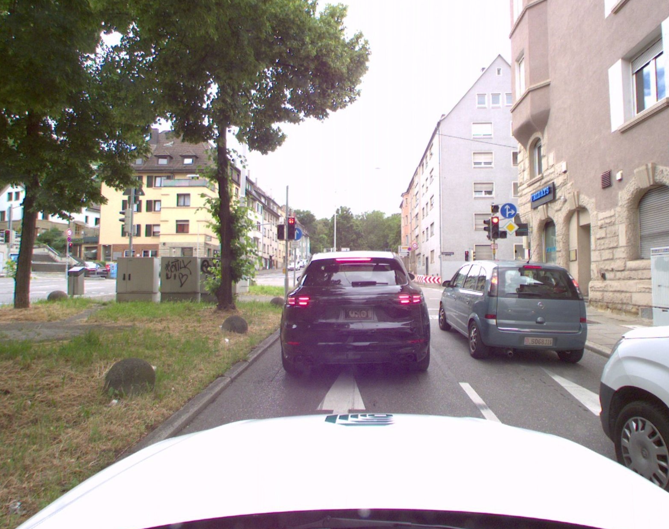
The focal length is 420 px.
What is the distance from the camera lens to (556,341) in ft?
19.8

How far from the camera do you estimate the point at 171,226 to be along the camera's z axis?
4798cm

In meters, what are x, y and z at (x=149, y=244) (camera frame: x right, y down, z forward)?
(-22.24, -2.36, 51.35)

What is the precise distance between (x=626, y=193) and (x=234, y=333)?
10.2m

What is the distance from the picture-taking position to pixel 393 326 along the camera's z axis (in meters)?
4.96

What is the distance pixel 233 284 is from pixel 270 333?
2896 millimetres

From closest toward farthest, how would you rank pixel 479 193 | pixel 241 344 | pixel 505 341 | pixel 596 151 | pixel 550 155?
1. pixel 505 341
2. pixel 241 344
3. pixel 596 151
4. pixel 550 155
5. pixel 479 193

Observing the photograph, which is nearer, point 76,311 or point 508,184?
point 76,311

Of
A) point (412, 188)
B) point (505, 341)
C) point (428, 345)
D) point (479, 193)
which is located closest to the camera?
point (428, 345)

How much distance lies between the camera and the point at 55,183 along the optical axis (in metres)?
9.27

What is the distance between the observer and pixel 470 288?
279 inches

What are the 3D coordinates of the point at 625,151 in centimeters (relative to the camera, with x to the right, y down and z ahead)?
(755, -288, 1036)

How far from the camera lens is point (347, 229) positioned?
61396mm

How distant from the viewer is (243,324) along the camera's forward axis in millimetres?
8074

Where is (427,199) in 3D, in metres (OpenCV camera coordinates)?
(10.14, -6.95, 44.25)

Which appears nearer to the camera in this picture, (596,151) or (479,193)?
(596,151)

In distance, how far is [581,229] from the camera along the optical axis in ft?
42.7

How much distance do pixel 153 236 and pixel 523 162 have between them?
45.8 m

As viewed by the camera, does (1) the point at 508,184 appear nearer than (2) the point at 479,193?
Yes

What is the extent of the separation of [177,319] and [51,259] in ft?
150

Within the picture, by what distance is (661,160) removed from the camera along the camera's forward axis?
9015 millimetres

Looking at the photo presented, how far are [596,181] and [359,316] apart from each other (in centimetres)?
1037

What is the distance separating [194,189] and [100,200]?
40.7 m
